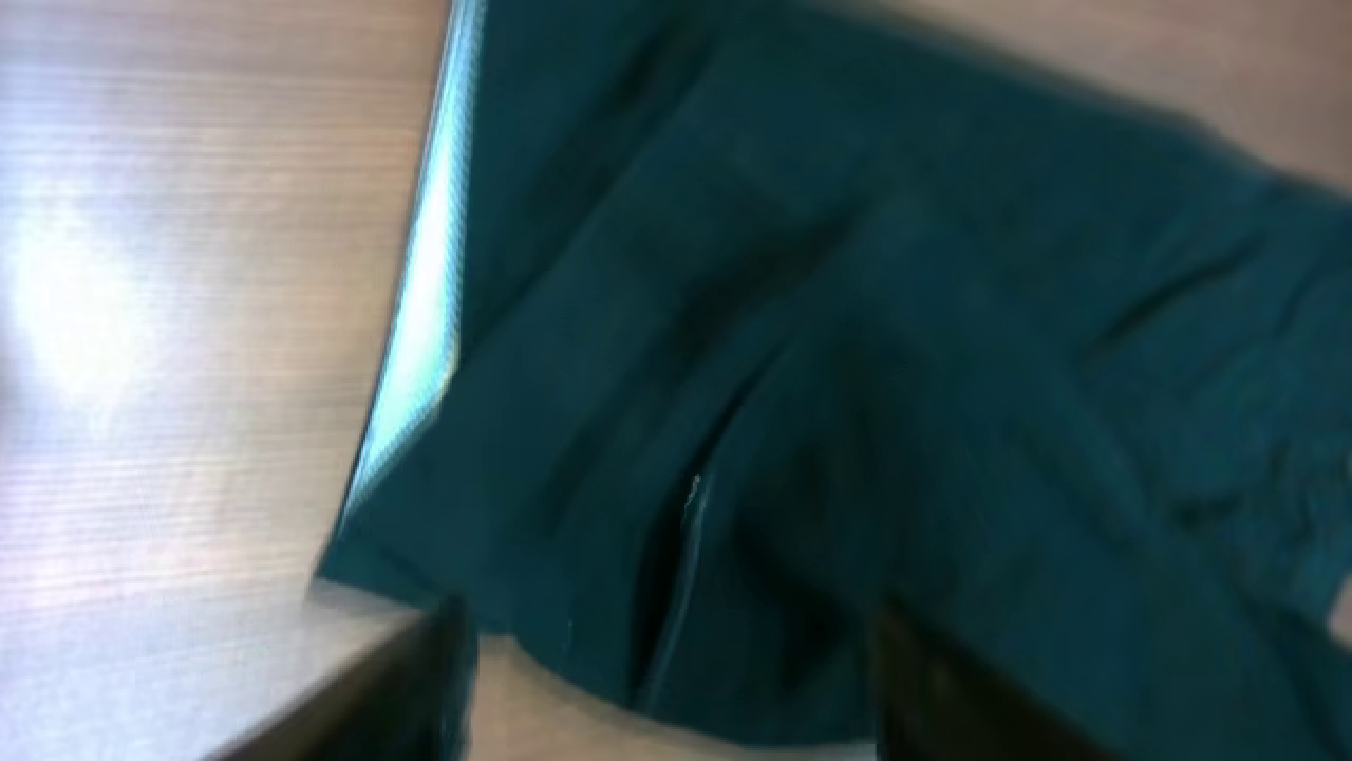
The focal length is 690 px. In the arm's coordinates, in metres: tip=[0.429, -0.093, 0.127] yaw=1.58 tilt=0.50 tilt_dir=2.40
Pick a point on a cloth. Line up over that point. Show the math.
Cloth: at (909, 320)
Where the gripper would land: (530, 451)
Error right in the picture ≈ 0.130 m
Error up in the picture ≈ 0.043 m
Picture right, in the arm's axes = (cos(yaw), sin(yaw)) = (cos(1.58), sin(1.58)) = (-0.009, 1.000)
Picture up, in the arm's axes = (-sin(yaw), cos(yaw)) = (-1.000, -0.009)
Move = error right × picture right + error up × picture up = 0.130 × (-0.009, 1.000) + 0.043 × (-1.000, -0.009) = (-0.044, 0.130) m
New position = tip + move = (0.429, -0.093) + (-0.044, 0.130) = (0.385, 0.037) m
Length of the move = √((-0.044)² + 0.130²) = 0.137 m
Lined up already (within 0.02 m)? 0.137 ≥ 0.02, so no
